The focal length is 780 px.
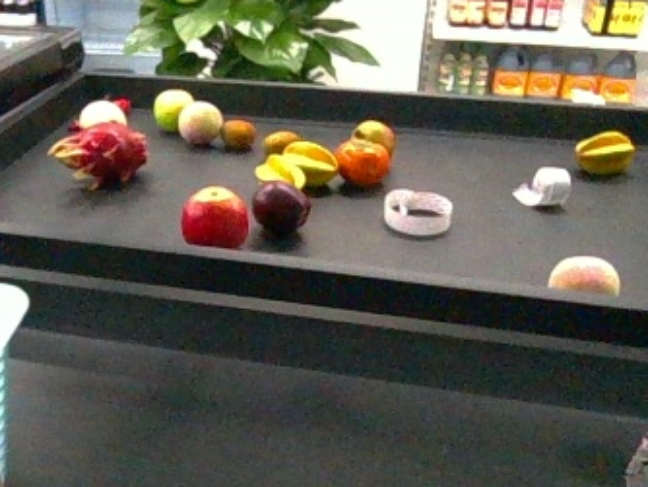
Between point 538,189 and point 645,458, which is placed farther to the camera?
point 538,189

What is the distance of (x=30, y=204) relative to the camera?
3.649 feet

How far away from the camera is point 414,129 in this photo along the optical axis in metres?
1.46

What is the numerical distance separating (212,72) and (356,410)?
4.849ft

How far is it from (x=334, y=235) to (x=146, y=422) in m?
0.44

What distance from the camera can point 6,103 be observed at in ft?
4.54

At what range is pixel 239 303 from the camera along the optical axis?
0.82 m

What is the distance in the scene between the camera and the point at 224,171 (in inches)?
48.98

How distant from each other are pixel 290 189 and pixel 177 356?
1.129 ft

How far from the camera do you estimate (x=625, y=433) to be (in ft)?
2.52

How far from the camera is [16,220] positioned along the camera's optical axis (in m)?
1.07

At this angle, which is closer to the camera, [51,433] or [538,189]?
[51,433]

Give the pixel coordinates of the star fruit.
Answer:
[608, 154]

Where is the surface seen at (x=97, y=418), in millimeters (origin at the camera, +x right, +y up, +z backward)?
(-220, -170, -726)

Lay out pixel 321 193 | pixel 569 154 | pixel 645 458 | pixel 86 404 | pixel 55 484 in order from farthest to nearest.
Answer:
pixel 569 154 > pixel 321 193 > pixel 86 404 > pixel 55 484 > pixel 645 458

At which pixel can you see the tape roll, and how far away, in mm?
[418,212], 1140 mm

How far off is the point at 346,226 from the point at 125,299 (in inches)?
15.07

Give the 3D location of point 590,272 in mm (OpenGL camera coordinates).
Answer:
(305, -35, -932)

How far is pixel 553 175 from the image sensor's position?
3.925 feet
